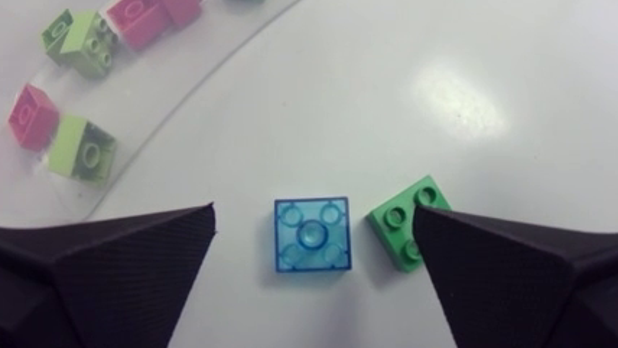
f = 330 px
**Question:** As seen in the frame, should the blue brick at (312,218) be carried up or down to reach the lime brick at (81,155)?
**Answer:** Up

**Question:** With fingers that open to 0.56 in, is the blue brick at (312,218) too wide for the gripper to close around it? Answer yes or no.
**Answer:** Yes

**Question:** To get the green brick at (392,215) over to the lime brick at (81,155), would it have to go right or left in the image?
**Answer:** Left

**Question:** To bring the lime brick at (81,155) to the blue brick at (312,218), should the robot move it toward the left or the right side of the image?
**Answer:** Right

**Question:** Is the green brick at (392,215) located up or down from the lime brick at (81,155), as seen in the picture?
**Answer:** Down

